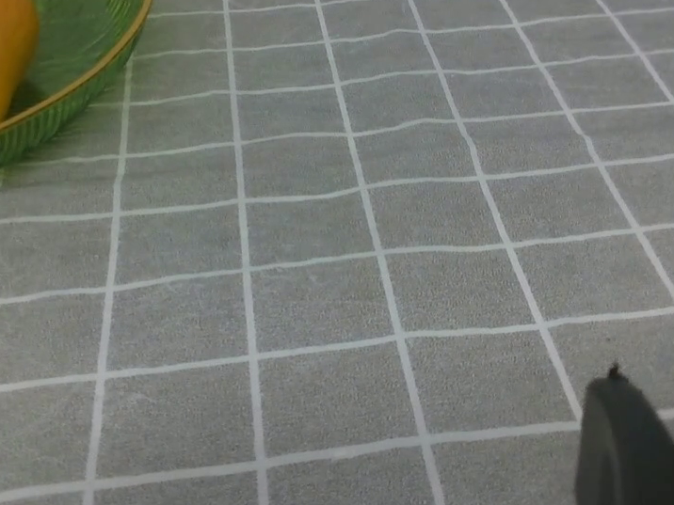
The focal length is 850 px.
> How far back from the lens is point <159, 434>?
Roughly 269 mm
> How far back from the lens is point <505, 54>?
Roughly 429 mm
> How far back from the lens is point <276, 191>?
Roughly 353 mm
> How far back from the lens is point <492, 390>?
Roughly 277 mm
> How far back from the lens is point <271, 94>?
Roughly 407 mm
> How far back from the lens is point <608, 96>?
Roughly 397 mm
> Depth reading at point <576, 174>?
Roughly 356 mm
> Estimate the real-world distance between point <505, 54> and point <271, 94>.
Roughly 120 mm
